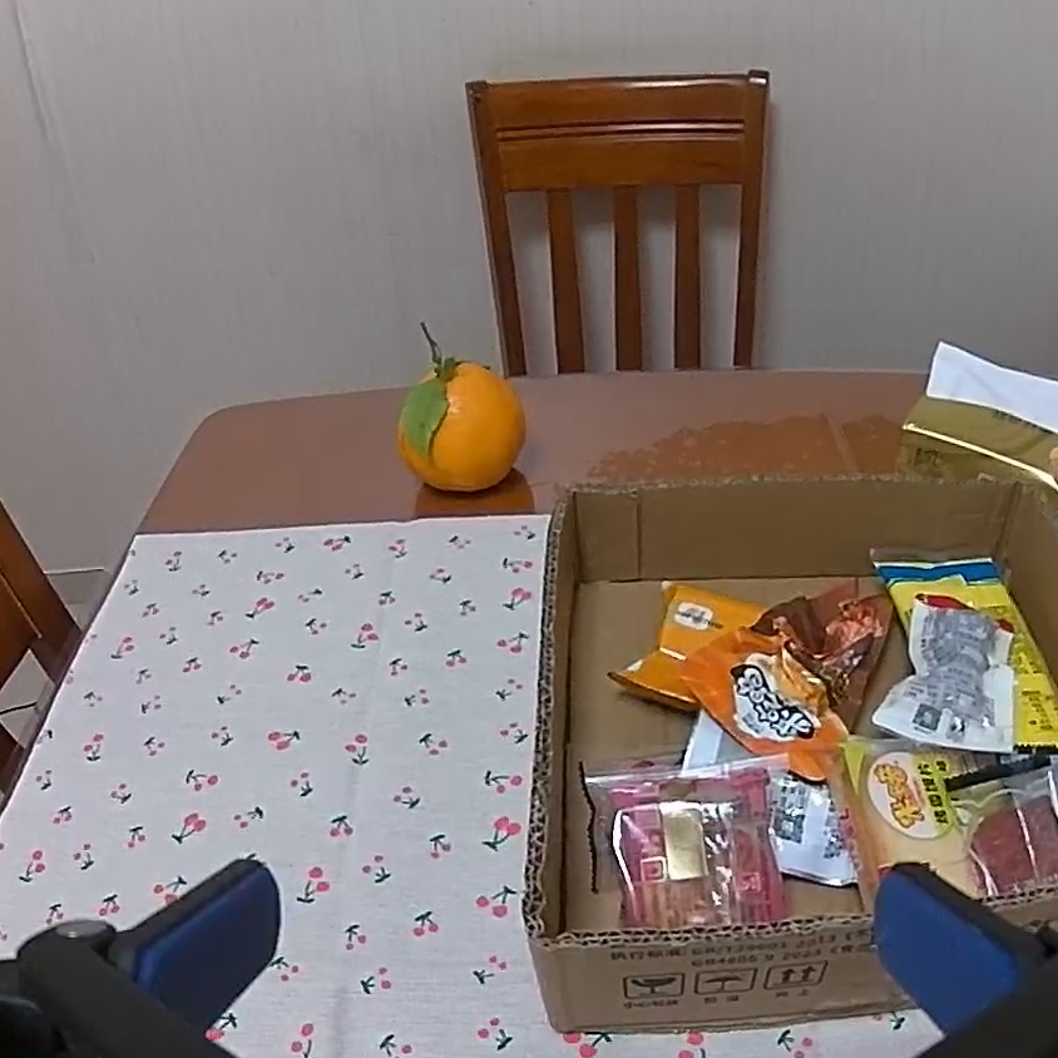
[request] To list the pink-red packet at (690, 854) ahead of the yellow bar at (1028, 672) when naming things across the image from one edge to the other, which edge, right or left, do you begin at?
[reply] left
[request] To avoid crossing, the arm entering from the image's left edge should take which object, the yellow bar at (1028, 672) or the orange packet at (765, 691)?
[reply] the orange packet
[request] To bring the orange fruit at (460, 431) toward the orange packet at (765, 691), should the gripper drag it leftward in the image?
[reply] no
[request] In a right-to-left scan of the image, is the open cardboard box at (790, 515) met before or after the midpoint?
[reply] before
